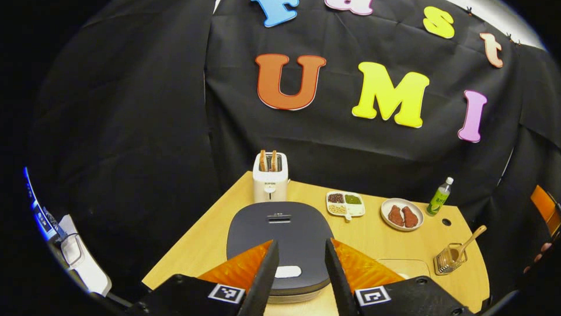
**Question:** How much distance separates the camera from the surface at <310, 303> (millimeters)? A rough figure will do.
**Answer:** Somewhere near 284 millimeters.

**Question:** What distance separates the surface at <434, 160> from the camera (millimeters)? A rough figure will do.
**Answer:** Somewhere near 642 millimeters.

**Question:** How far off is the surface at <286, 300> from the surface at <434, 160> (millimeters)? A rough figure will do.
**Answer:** I'd say 856 millimeters.

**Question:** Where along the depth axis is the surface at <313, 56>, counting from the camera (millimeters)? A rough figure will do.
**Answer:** Approximately 677 millimeters.

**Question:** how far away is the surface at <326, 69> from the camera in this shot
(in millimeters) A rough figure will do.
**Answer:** I'd say 687 millimeters.

